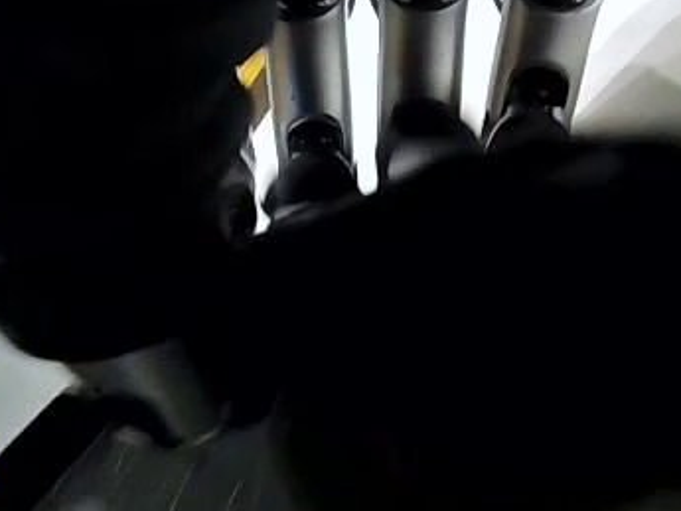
Prompt: How far does the dark housing seen at 644,391 lie from the point of view of this shot?
Response: 8.3 cm or so.

Prompt: From the camera, how far is the spot at 299,105?
Response: 12.0 cm.

Prompt: More than 23 cm between the camera and the spot at 537,40? Return a boolean.
Response: false

Prompt: Has the spot at 89,365 got more than 20 cm of space between it and the camera? Return a boolean.
Response: false

Prompt: Now find how far the dark housing seen at 644,391 is from the spot at 368,190.
Response: About 10.7 cm apart.

Prompt: How much distance separates the camera from the spot at 589,123?
Response: Looks like 15.1 cm.

